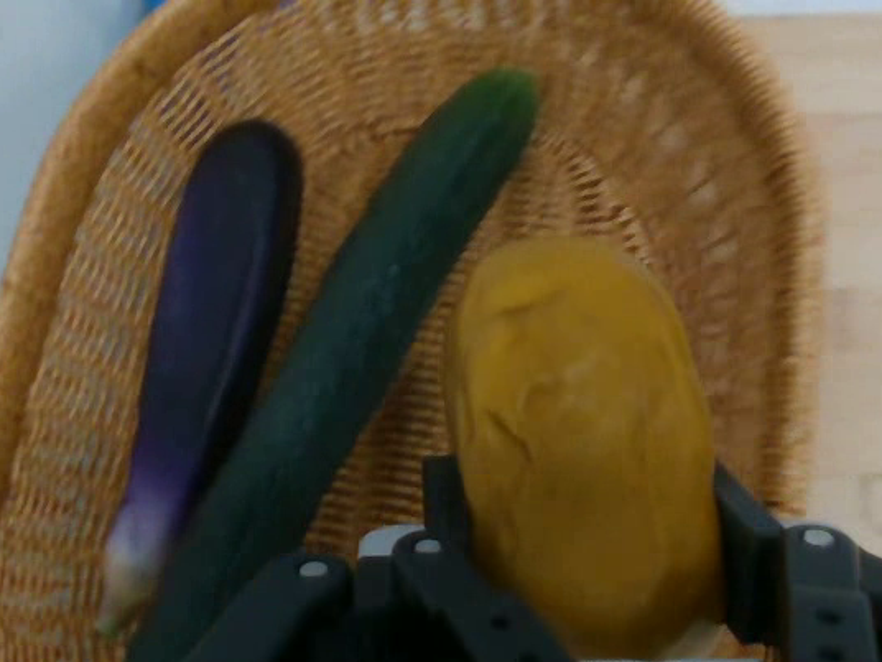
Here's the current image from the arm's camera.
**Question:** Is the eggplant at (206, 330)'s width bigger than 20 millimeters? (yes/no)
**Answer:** Yes.

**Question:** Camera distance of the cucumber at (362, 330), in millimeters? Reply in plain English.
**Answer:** Somewhere near 342 millimeters.

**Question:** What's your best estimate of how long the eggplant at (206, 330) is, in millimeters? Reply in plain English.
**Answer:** It comes to about 189 millimeters.

